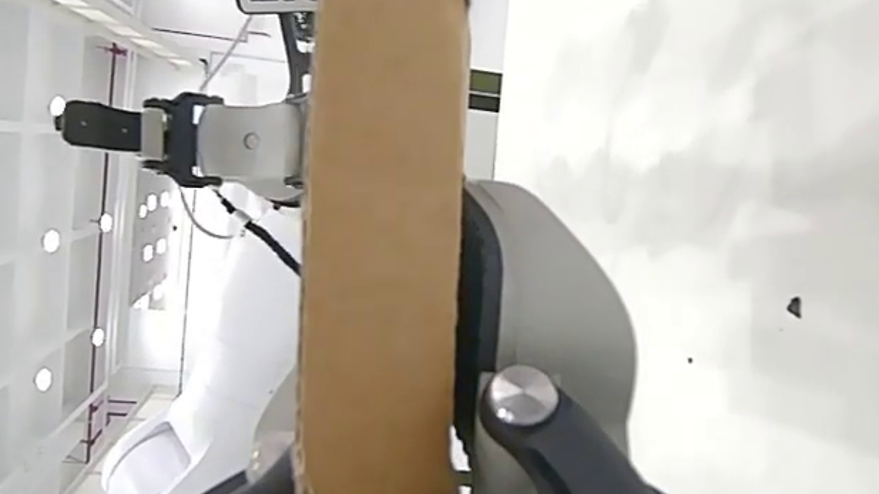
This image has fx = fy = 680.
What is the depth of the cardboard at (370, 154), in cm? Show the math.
True size ≈ 2.1 cm
Edge pixels: (307, 154), (462, 156)
Apparent size = √((462 - 307)² + (156 - 154)²) = 155 px
Depth = focal length × true size / apparent size = 680 × 2.1 / 155 = 9.2 cm
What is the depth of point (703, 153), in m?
0.333
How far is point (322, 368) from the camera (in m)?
0.085
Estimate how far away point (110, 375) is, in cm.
658.2
